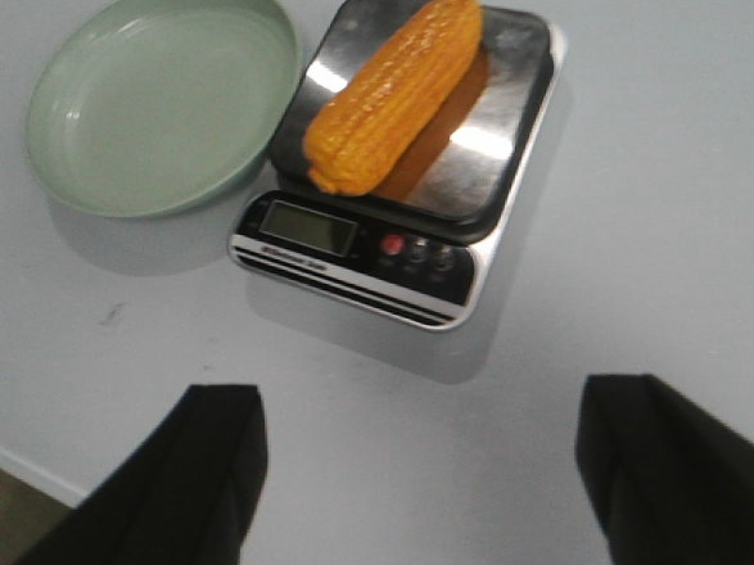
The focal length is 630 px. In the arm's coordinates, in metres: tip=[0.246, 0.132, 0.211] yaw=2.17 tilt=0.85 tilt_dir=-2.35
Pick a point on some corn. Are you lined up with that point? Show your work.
Corn: pixel (361, 132)
Going straight down, the gripper lands at: (519, 516)
Gap right in the image ≈ -0.053 m
Gap up in the image ≈ 0.169 m
Image right, in the arm's axes = (cos(yaw), sin(yaw)) = (cos(2.17), sin(2.17)) = (-0.564, 0.826)
Image up, in the arm's axes = (-sin(yaw), cos(yaw)) = (-0.826, -0.564)
Move = gap right × image right + gap up × image up = -0.053 × (-0.564, 0.826) + 0.169 × (-0.826, -0.564) = (-0.110, -0.139) m
Goal = tip + move = (0.246, 0.132) + (-0.110, -0.139) = (0.136, -0.007) m
Distance to move = √((-0.110)² + (-0.139)²) = 0.177 m
Lined up (within 0.02 m)? 0.177 ≥ 0.02, so no
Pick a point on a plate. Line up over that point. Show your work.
Plate: pixel (158, 104)
Going straight down, the gripper lands at: (519, 516)
Gap right in the image ≈ -0.219 m
Gap up in the image ≈ 0.271 m
Image right, in the arm's axes = (cos(yaw), sin(yaw)) = (cos(2.17), sin(2.17)) = (-0.564, 0.826)
Image up, in the arm's axes = (-sin(yaw), cos(yaw)) = (-0.826, -0.564)
Move = gap right × image right + gap up × image up = -0.219 × (-0.564, 0.826) + 0.271 × (-0.826, -0.564) = (-0.100, -0.334) m
Goal = tip + move = (0.246, 0.132) + (-0.100, -0.334) = (0.146, -0.202) m
Distance to move = √((-0.100)² + (-0.334)²) = 0.349 m
Lined up to begin with (within 0.02 m)? 0.349 ≥ 0.02, so no
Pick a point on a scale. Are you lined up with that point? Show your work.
Scale: pixel (403, 252)
Going straight down, the gripper lands at: (519, 516)
Gap right in the image ≈ -0.045 m
Gap up in the image ≈ 0.129 m
Image right, in the arm's axes = (cos(yaw), sin(yaw)) = (cos(2.17), sin(2.17)) = (-0.564, 0.826)
Image up, in the arm's axes = (-sin(yaw), cos(yaw)) = (-0.826, -0.564)
Move = gap right × image right + gap up × image up = -0.045 × (-0.564, 0.826) + 0.129 × (-0.826, -0.564) = (-0.081, -0.110) m
Goal = tip + move = (0.246, 0.132) + (-0.081, -0.110) = (0.165, 0.022) m
Distance to move = √((-0.081)² + (-0.110)²) = 0.137 m
Lined up (within 0.02 m)? 0.137 ≥ 0.02, so no
